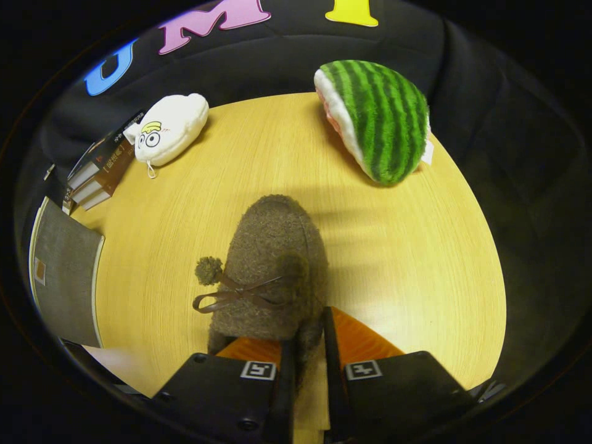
the fuzzy brown shoe seen at (271, 259) distance from viewpoint	12.9 cm.
deeper object, pixel (423, 252) vs pixel (255, 276)	Pixel (423, 252).
the light wood table seen at (406, 259) depth (from camera)	17.8 cm.
depth difference (pixel (345, 153) farther than pixel (401, 285))	10.5 cm.
pixel (338, 304) range from camera	16.8 cm.
pixel (329, 124) z-depth	31.9 cm.
